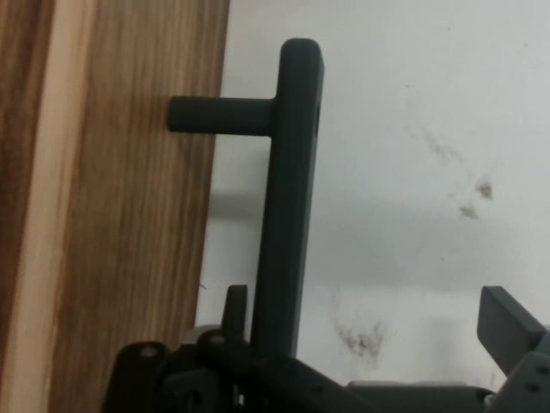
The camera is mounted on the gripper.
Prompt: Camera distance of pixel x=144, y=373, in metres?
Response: 0.109 metres

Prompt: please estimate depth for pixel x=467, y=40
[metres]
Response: 0.241 metres

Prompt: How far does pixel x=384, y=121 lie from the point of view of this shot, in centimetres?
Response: 24.6 centimetres

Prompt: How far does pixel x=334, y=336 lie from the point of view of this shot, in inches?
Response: 9.5 inches

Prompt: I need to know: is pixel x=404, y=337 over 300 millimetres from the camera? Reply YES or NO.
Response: NO

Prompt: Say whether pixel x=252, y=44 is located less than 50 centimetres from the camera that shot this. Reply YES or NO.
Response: YES

